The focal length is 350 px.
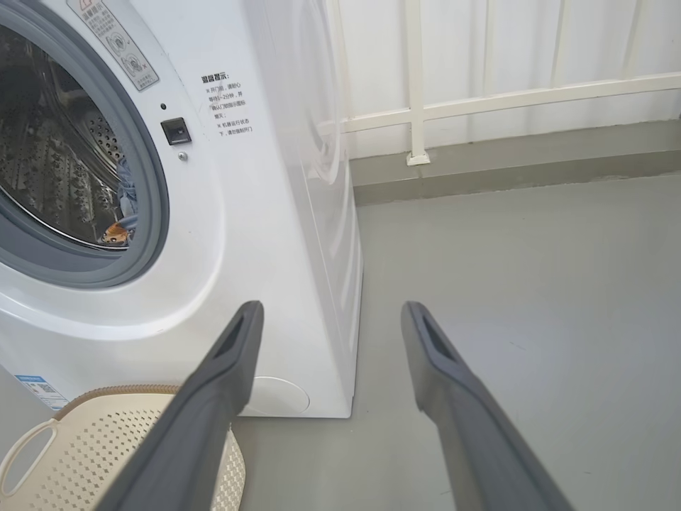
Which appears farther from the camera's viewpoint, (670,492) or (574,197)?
(574,197)

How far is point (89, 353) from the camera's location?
485mm

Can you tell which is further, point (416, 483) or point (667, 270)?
point (667, 270)

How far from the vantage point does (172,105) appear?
289 mm

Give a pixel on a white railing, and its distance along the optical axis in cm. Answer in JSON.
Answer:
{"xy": [541, 92], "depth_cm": 95.6}

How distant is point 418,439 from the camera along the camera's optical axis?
49.8 centimetres

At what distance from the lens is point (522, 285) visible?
70.0 cm

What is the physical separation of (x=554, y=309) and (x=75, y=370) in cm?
81.2

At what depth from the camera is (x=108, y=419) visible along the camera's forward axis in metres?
0.509

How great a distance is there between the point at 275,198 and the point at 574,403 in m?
0.504

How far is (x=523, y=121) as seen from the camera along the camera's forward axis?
106.9 cm

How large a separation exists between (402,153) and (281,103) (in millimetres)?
901

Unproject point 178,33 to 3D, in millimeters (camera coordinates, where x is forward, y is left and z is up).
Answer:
(240, 116, 161)

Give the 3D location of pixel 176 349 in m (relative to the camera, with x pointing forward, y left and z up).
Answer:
(0.455, 0.220, -0.126)

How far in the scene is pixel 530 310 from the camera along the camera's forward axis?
64.7 cm

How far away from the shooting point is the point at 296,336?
41.7 centimetres

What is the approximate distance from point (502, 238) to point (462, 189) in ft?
0.777
